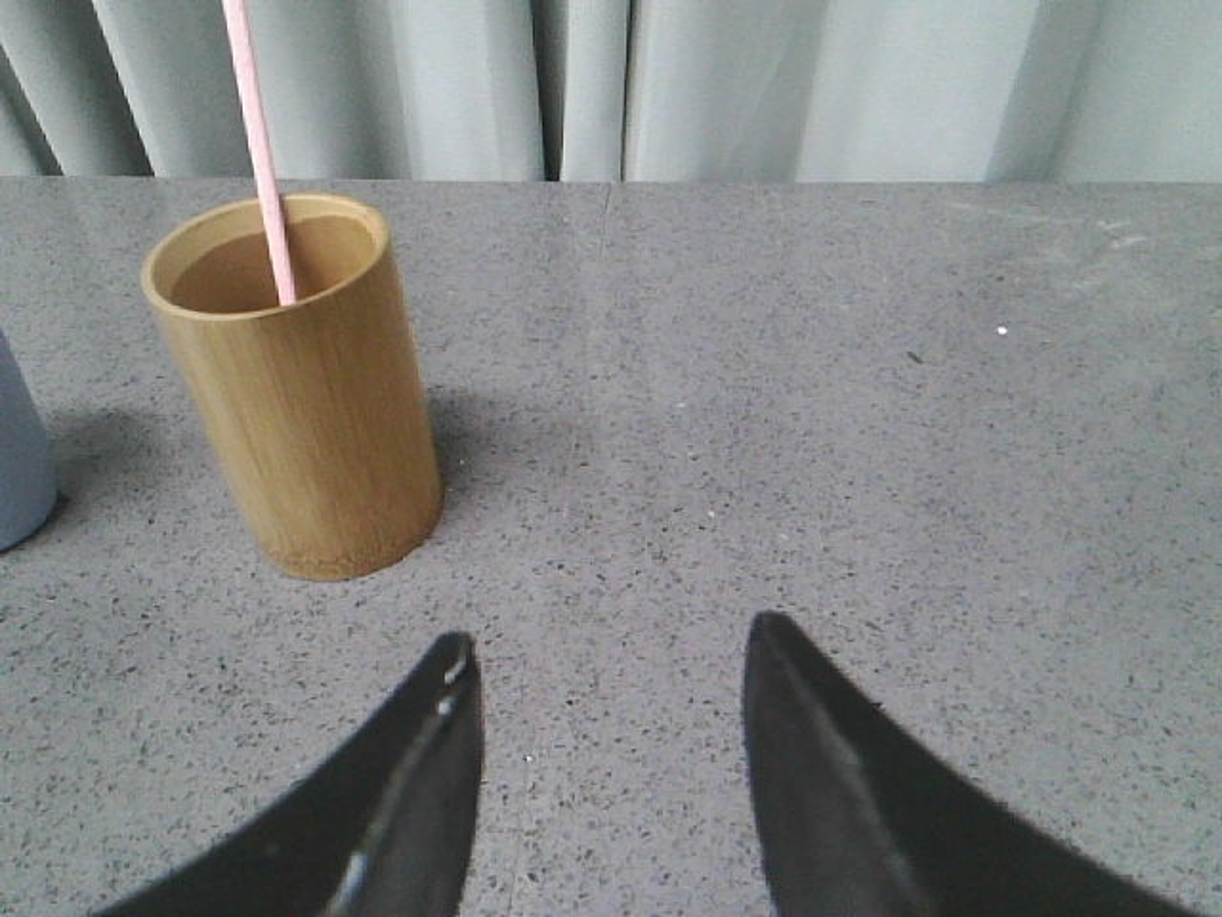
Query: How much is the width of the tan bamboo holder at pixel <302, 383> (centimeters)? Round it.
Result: roughly 8 cm
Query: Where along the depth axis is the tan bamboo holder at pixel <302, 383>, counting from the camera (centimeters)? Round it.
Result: roughly 31 cm
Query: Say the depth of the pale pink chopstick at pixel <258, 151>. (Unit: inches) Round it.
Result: roughly 13 in
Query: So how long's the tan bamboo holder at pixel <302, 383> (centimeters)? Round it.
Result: roughly 15 cm
